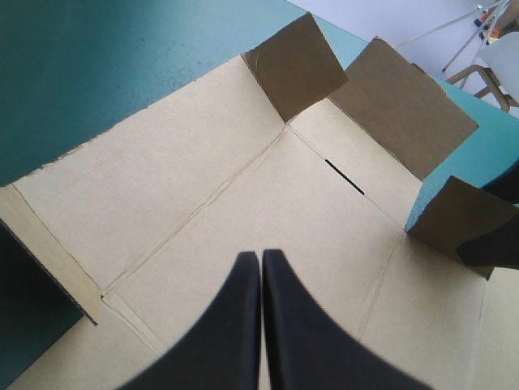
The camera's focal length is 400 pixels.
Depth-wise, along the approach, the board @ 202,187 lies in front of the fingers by 9.5in.
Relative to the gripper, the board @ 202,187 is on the left.
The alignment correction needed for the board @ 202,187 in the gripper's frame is 1.9in to the left and 2.7in down.
